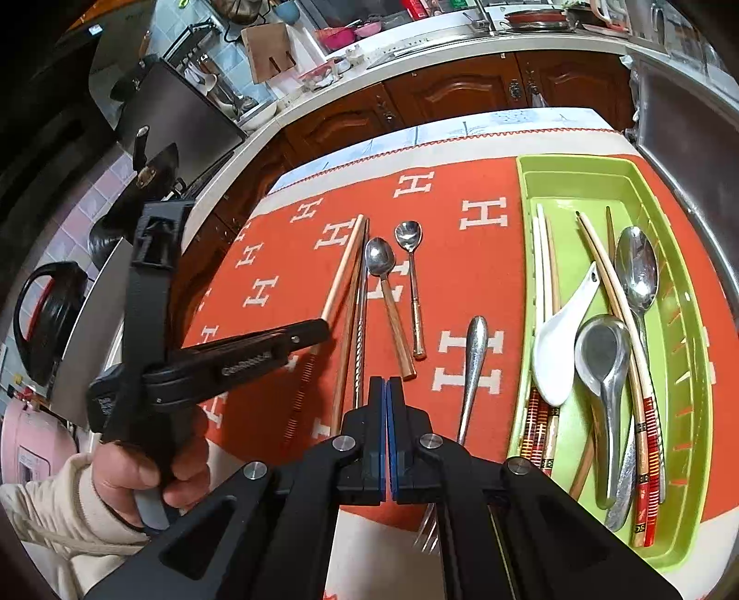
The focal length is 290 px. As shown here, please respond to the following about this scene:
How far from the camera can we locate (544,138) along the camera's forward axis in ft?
0.880

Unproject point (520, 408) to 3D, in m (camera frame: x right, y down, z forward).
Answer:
(0.065, 0.043, 0.117)

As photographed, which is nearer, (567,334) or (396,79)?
(567,334)

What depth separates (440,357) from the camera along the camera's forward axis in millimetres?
193

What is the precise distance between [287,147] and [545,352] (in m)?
0.893

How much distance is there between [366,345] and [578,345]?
154 mm

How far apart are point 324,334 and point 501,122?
0.404 m

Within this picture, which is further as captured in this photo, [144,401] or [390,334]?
[390,334]

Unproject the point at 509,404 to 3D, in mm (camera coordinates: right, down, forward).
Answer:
(78, 54, 156)

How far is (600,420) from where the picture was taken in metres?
0.109

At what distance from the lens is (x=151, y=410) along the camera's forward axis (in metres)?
0.091

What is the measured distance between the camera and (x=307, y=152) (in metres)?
0.771

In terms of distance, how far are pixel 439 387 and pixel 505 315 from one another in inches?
2.71

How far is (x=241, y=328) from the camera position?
31.1 centimetres

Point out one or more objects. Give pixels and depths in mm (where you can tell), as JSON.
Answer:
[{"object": "large steel spoon", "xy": [640, 268]}, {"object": "pale counter", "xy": [418, 60]}, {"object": "green tray", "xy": [578, 185], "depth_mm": 192}, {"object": "cream sleeve", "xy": [51, 517]}, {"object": "white soup spoon", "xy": [559, 351], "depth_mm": 139}, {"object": "metal ladle spoon", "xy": [601, 351], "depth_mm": 123}]

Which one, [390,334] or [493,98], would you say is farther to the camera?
[493,98]

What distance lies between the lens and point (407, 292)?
0.768 feet

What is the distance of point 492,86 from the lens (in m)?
0.510
